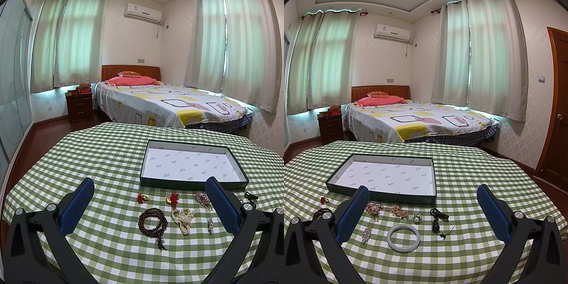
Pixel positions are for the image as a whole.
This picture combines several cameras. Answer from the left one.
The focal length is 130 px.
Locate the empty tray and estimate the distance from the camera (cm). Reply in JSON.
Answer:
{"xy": [193, 183], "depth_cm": 31.9}

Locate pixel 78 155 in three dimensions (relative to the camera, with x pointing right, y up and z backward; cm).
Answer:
(-23.6, -5.2, -46.2)

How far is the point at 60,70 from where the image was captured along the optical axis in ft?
5.708

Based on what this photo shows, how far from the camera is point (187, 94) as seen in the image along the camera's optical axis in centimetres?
150.0

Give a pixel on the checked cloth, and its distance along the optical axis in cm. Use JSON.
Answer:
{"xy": [111, 166], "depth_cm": 42.3}

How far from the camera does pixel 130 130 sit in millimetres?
652

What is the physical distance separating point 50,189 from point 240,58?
2.209m

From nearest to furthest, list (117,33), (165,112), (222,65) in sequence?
(165,112) → (222,65) → (117,33)

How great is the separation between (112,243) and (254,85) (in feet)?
6.544

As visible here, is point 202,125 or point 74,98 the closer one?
point 202,125

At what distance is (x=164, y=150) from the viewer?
0.513m

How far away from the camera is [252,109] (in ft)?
4.378

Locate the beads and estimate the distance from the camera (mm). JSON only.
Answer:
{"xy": [152, 221], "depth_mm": 255}

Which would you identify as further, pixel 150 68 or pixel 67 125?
pixel 150 68

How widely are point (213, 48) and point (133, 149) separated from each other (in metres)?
2.079

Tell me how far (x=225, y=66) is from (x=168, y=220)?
2.146m

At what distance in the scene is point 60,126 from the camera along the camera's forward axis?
1.993m

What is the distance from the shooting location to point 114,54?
2.232 meters

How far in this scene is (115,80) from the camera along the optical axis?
6.955ft

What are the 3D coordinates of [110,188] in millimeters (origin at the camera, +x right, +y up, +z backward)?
(-86, -124, -341)
